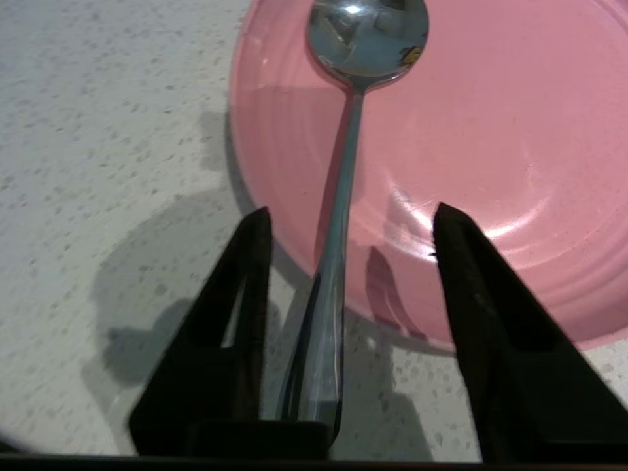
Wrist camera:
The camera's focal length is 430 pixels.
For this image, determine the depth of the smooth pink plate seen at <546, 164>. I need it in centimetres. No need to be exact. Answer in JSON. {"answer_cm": 17}
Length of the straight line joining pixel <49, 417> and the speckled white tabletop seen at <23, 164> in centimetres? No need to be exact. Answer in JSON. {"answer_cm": 11}
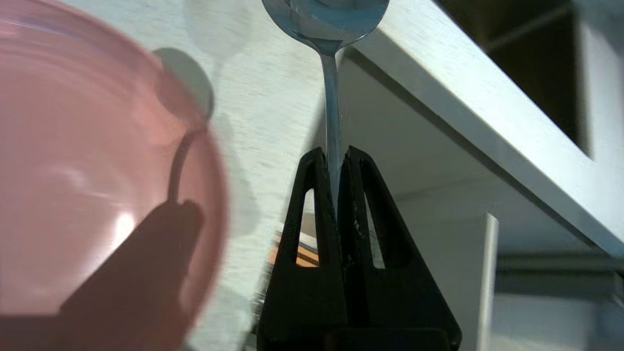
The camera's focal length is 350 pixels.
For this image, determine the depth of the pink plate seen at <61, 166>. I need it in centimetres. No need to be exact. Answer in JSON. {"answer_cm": 17}
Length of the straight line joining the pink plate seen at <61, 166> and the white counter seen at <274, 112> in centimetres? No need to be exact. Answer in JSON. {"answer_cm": 13}
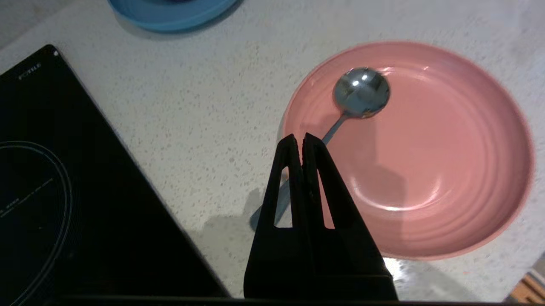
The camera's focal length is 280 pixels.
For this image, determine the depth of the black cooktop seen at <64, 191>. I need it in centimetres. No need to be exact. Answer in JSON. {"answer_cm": 27}
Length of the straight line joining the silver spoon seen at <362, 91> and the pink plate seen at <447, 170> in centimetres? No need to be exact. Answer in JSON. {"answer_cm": 10}
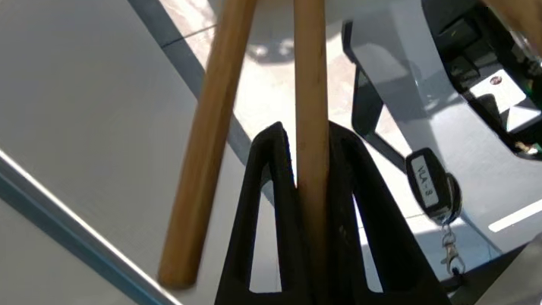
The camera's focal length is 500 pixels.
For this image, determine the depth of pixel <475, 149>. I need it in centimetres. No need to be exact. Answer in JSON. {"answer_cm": 60}
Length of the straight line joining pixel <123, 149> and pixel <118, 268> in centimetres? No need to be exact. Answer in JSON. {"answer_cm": 14}
